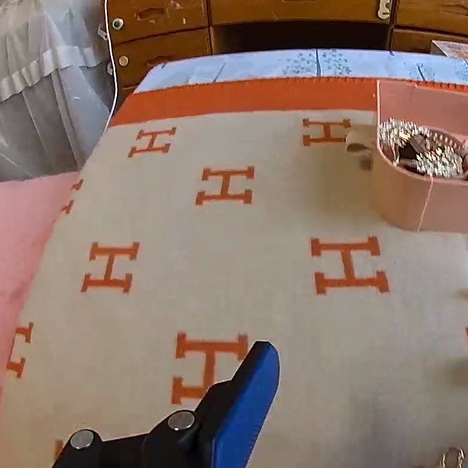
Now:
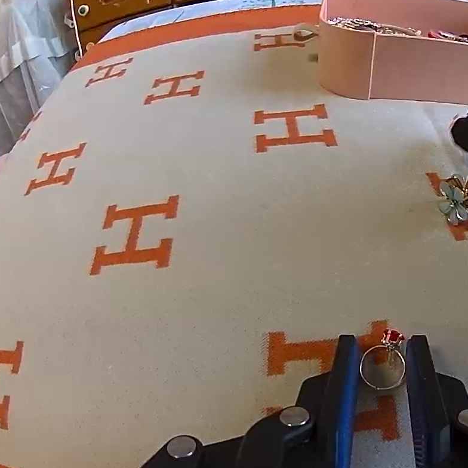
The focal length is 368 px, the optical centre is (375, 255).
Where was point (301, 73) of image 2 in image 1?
[352, 184]
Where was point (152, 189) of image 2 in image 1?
[218, 320]
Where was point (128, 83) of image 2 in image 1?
[175, 165]
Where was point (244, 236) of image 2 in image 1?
[312, 387]
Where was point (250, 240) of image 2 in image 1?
[317, 391]
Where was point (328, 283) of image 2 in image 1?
[382, 435]
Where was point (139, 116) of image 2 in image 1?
[192, 219]
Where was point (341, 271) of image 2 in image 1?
[392, 425]
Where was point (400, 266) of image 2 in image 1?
[438, 421]
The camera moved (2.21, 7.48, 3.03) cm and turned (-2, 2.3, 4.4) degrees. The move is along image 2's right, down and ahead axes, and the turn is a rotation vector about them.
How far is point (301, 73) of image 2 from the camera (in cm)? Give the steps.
Same point in image 1: (352, 184)
Lens distortion: too large to triangulate
Depth ≈ 24.5 cm
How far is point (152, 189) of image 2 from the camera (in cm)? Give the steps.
Same point in image 1: (218, 320)
Lens distortion: too large to triangulate
Depth ≈ 16.7 cm
